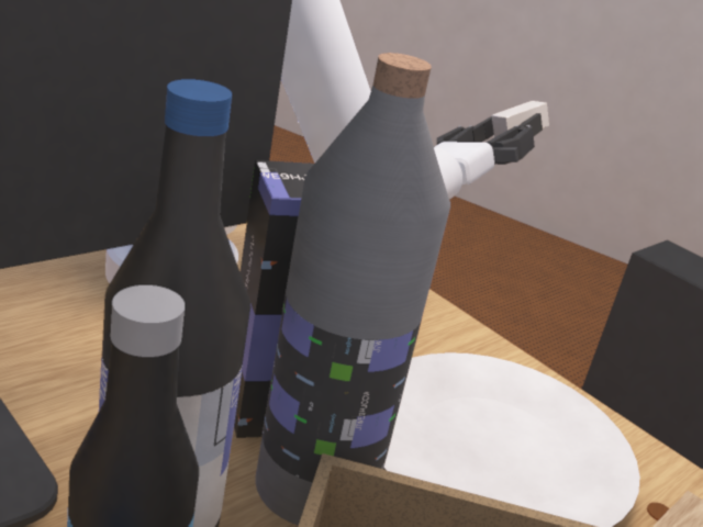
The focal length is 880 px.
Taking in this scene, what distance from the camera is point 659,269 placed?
79.54 inches

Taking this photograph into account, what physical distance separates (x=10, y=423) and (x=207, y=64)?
0.285 m

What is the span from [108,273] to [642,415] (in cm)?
166.1

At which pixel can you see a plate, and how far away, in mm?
(512,438), 709 mm

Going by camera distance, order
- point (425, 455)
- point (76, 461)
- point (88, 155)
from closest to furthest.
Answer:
point (76, 461) → point (88, 155) → point (425, 455)

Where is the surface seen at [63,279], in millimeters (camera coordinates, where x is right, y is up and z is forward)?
(-265, -15, 806)

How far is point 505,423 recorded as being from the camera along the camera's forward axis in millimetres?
726

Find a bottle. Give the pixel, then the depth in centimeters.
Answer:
[137,425], 38.3 centimeters

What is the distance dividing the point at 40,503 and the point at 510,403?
0.388 m

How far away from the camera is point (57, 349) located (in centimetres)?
71.3

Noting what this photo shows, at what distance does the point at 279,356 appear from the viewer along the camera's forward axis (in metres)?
0.559

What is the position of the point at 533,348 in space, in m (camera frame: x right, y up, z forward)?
(0.550, -0.258, 2.651)

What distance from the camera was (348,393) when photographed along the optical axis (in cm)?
53.7

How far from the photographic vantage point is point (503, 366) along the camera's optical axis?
2.562 ft

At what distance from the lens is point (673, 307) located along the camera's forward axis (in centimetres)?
201.3

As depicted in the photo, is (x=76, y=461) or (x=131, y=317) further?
(x=76, y=461)

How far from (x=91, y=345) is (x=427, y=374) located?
0.930 ft

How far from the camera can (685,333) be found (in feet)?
6.574

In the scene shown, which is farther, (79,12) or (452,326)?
(452,326)
